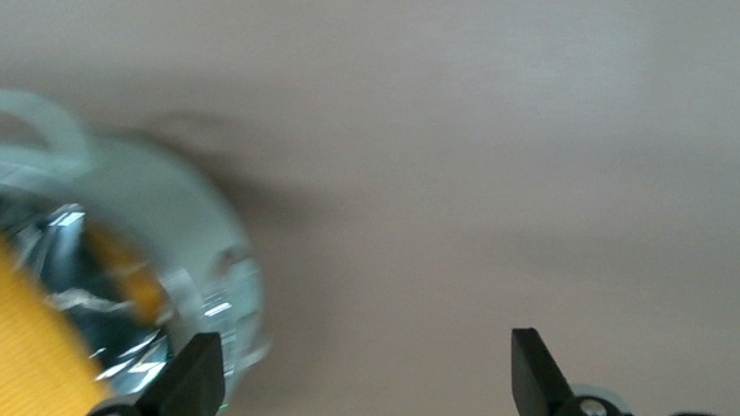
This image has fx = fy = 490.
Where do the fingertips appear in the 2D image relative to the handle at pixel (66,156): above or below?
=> Below.
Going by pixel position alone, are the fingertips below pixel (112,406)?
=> No.
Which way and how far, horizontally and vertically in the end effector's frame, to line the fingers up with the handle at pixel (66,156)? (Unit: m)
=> Left by 0.177 meters, up by 0.047 meters.
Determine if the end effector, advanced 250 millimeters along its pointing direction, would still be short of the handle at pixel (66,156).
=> No.
